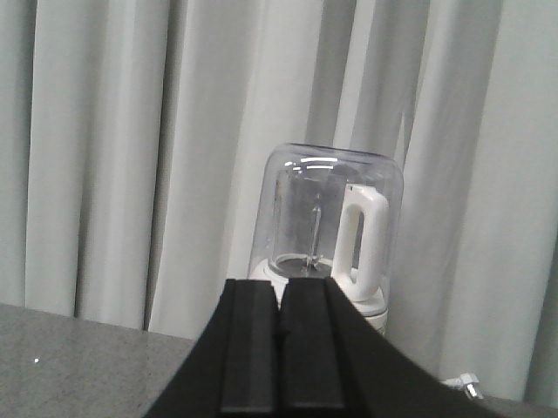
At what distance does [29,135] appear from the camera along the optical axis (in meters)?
0.754

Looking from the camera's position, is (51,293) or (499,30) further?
(51,293)

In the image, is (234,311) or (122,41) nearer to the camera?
(234,311)

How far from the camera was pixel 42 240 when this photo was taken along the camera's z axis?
0.762m

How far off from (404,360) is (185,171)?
664 millimetres

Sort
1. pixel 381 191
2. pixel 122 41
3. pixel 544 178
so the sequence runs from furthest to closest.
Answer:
pixel 122 41 → pixel 544 178 → pixel 381 191

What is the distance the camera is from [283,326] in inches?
3.49

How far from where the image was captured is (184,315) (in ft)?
2.461

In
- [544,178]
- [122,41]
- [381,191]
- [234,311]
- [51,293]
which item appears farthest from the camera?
[51,293]

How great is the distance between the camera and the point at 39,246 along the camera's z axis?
0.764 m

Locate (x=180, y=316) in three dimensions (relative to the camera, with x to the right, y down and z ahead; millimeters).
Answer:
(-170, 210, 751)

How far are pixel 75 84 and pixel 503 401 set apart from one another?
0.858m

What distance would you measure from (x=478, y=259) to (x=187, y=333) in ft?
1.640

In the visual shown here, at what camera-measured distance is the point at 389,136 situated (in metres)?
0.710

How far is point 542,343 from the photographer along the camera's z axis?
2.282ft

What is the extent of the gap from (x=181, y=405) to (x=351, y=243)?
0.521m

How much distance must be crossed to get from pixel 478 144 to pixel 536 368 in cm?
37.0

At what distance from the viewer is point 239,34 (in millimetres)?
705

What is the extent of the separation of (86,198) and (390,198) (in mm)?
529

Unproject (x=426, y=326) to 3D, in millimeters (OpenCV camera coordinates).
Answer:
(239, 212, 704)

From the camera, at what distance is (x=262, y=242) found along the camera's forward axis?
0.643m

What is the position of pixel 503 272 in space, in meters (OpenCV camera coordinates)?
(0.353, 0.121, 0.686)

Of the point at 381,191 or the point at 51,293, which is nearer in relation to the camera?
the point at 381,191
